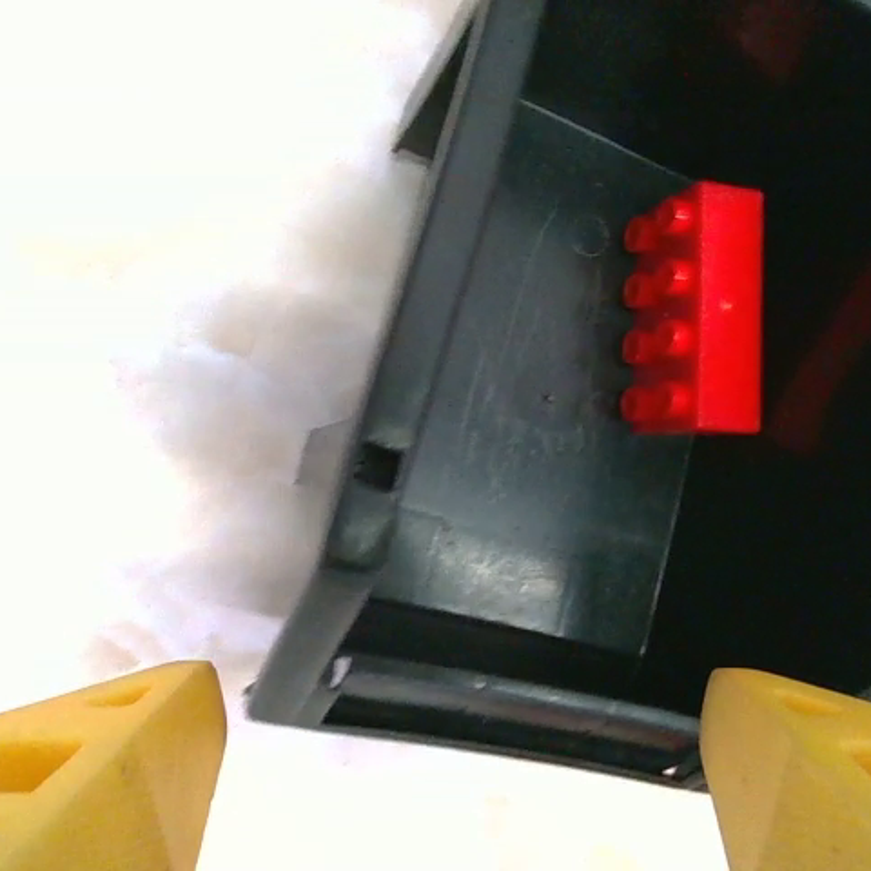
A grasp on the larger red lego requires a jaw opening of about 3.6 centimetres.
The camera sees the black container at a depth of 19.9 centimetres.
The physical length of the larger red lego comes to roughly 6.3 centimetres.
